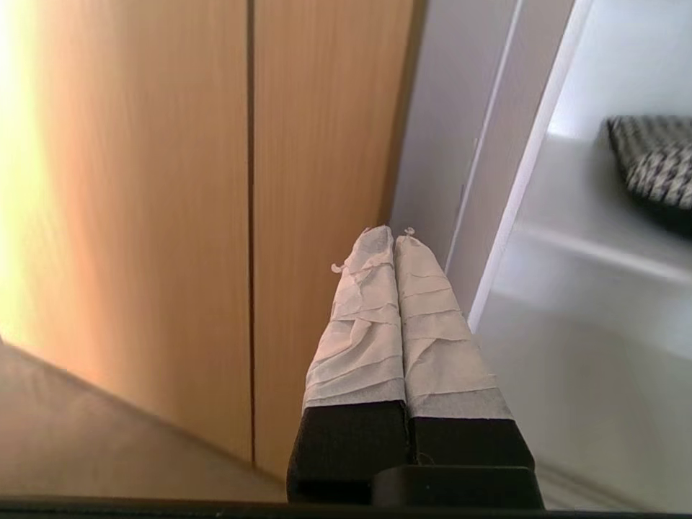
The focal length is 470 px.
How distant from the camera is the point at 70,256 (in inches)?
26.89

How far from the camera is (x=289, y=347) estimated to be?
1.915 feet

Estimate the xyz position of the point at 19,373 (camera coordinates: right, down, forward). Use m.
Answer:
(-0.712, 0.249, 1.007)

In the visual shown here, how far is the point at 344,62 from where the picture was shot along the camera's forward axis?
0.391 m

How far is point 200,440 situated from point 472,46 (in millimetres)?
773

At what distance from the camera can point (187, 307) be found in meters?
0.612

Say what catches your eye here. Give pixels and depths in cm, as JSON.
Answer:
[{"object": "tan wooden door", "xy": [170, 181], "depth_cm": 51.6}]

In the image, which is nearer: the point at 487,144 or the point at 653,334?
the point at 487,144

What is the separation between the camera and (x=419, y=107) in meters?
0.494

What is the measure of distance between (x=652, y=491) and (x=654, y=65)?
2.437ft

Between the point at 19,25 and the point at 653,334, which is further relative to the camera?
the point at 653,334

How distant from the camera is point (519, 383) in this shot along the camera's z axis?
970 mm

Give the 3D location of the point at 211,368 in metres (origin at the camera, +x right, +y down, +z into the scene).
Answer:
(-0.194, 0.158, 0.675)

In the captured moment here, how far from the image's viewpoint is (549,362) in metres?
1.017

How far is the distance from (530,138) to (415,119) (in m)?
0.121

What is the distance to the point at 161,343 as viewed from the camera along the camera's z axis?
691 millimetres

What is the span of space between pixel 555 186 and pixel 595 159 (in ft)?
0.514
